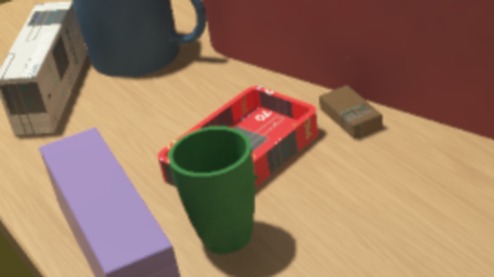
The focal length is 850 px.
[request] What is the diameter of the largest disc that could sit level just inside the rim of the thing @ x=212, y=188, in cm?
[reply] ~5 cm
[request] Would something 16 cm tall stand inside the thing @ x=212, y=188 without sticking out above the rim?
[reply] nope
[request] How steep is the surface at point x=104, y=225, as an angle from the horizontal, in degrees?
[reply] ~0 degrees
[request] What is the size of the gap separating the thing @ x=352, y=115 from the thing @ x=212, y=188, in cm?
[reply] ~13 cm
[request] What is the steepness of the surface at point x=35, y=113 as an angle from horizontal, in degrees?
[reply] ~90 degrees
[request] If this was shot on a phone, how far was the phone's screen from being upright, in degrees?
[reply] ~35 degrees
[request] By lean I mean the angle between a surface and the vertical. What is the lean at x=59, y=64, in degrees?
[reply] ~0 degrees
